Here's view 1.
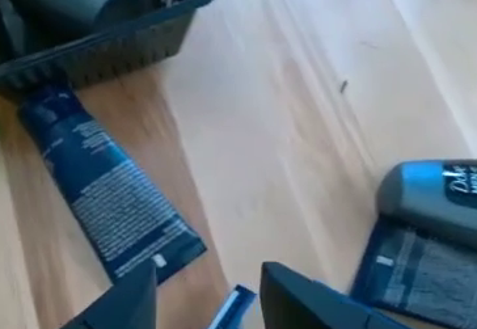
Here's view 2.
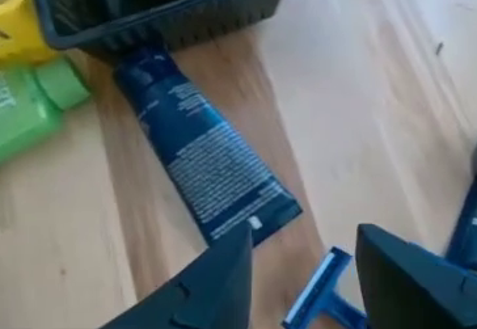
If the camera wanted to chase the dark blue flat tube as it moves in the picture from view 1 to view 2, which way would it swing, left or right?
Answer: Right
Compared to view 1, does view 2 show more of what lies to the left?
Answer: Yes
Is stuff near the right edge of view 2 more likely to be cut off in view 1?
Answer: No
